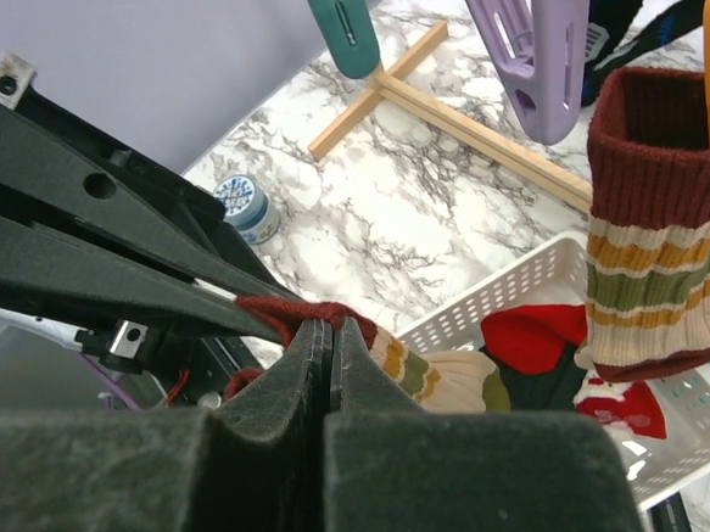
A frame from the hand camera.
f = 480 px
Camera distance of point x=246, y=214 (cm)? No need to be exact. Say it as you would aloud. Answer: Fifty-eight centimetres
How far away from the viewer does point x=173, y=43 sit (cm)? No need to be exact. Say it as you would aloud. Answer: Sixty-five centimetres
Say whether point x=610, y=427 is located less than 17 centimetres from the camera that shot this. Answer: No
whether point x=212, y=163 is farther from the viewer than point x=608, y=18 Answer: Yes
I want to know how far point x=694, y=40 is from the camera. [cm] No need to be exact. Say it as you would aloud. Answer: Fifty-eight centimetres
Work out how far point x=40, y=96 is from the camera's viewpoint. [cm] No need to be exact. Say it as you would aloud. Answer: Seventeen centimetres
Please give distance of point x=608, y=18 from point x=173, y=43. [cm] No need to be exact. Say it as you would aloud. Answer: Fifty-five centimetres
